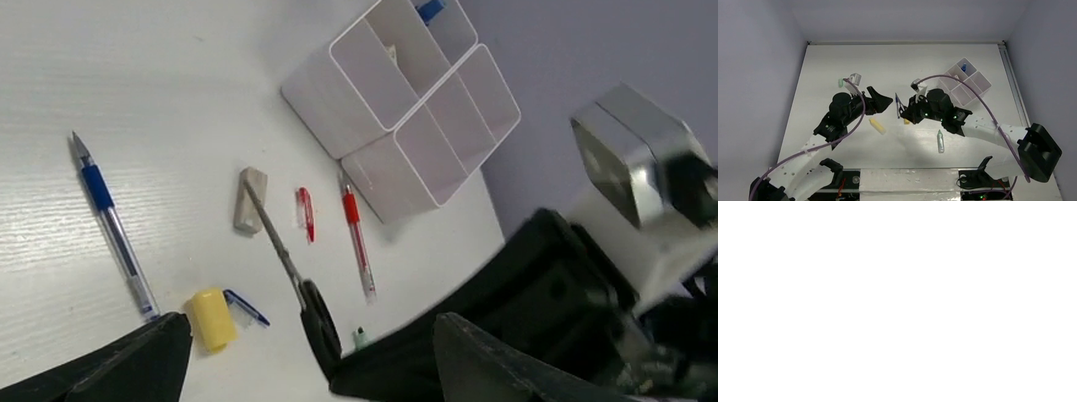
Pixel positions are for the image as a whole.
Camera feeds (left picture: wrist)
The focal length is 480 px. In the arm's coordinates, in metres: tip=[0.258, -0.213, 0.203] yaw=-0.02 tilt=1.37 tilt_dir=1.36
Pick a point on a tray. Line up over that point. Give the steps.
Tray: pixel (316, 96)
Spot straight below the gripper: (94, 392)
Error right in the picture: about 0.131 m
Error up in the picture: about 0.279 m
Picture right, in the arm's axes = (cos(yaw), sin(yaw)) = (cos(-0.02), sin(-0.02)) = (1.000, -0.020)
Picture up, in the arm's axes = (-sin(yaw), cos(yaw)) = (0.020, 1.000)
Move = error right * picture right + error up * picture up = 0.131 * (1.000, -0.020) + 0.279 * (0.020, 1.000) = (0.137, 0.276) m
Target = tip + move = (0.258, -0.213) + (0.137, 0.276) = (0.395, 0.063) m
Length of the move = sqrt(0.137^2 + 0.276^2) = 0.308 m
Lined up before moving (within 0.02 m)? 0.308 >= 0.02, so no
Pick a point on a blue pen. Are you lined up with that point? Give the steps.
Blue pen: pixel (112, 231)
Spot straight below the gripper: (94, 392)
Error right in the picture: about -0.010 m (measured parallel to the ground, though from here the point appears right of the landing spot)
Error up in the picture: about 0.101 m
Picture right, in the arm's axes = (cos(yaw), sin(yaw)) = (cos(-0.02), sin(-0.02)) = (1.000, -0.020)
Picture up, in the arm's axes = (-sin(yaw), cos(yaw)) = (0.020, 1.000)
Move = error right * picture right + error up * picture up = -0.010 * (1.000, -0.020) + 0.101 * (0.020, 1.000) = (-0.008, 0.101) m
Target = tip + move = (0.258, -0.213) + (-0.008, 0.101) = (0.250, -0.112) m
Length of the move = sqrt((-0.008)^2 + 0.101^2) = 0.101 m
Lined up (within 0.02 m)? 0.101 >= 0.02, so no
